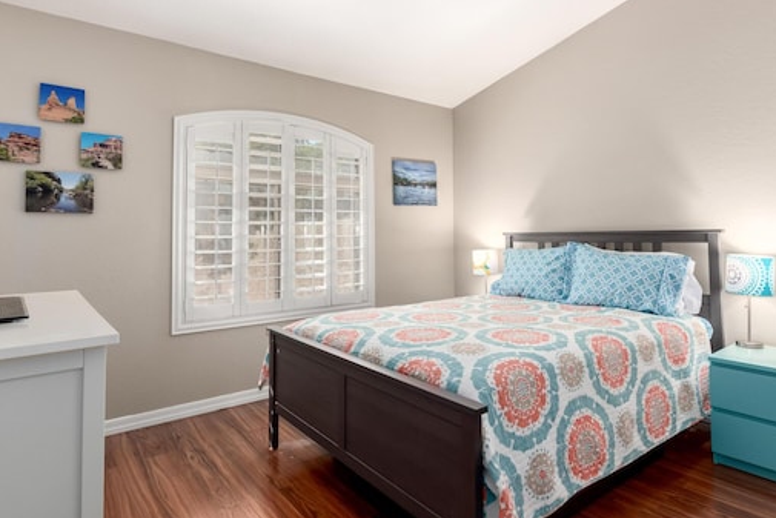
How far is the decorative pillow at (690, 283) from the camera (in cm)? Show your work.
Endpoints: (691, 258), (684, 315)
Physical size ≈ 35.5 cm
Size in pixels = √((691 - 684)² + (315 - 258)²) = 57 px
Focal length ≈ 480 px
Depth = focal length × physical size / size in pixels = 480 × 35.5 / 57 = 298.9 cm
